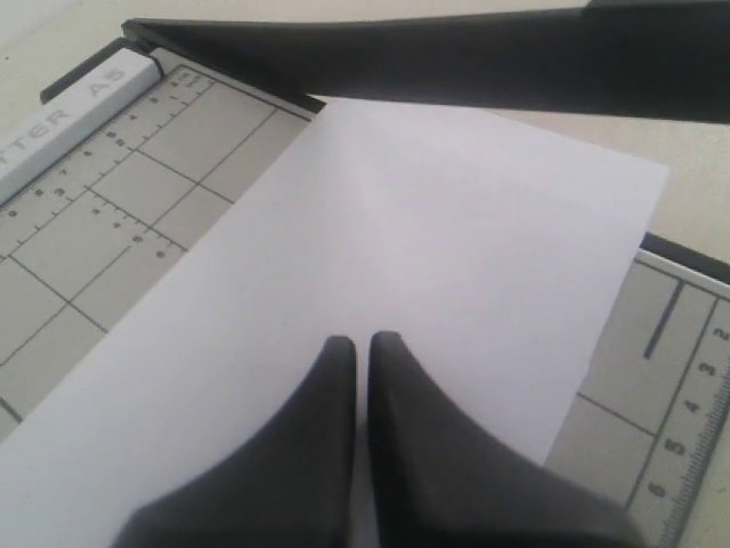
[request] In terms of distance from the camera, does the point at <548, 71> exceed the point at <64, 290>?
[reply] No
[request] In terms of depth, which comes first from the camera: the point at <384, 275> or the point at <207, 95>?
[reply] The point at <384, 275>
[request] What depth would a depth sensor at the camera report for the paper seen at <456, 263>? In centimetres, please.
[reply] About 15.3 cm
